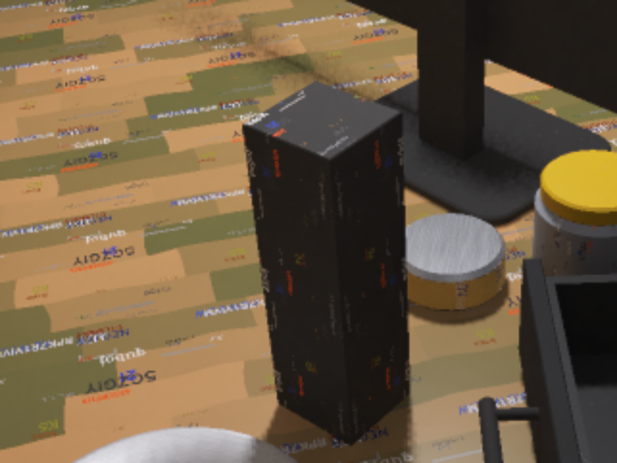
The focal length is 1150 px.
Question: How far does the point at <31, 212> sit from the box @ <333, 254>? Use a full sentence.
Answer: The actual distance between the box @ <333, 254> and the point at <31, 212> is close to 427 millimeters.

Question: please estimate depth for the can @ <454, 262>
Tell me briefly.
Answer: The depth of the can @ <454, 262> is 836 millimeters.

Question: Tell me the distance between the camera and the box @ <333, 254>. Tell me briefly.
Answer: The box @ <333, 254> is at a depth of 653 millimeters.

